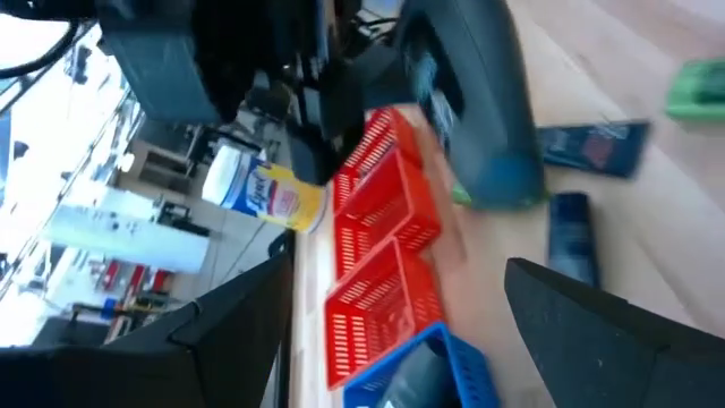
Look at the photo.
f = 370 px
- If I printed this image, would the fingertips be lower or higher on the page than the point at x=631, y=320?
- higher
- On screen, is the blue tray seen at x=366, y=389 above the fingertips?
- no
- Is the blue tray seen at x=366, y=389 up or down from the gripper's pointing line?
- down
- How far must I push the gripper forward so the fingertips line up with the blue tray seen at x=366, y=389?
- 7.2 in
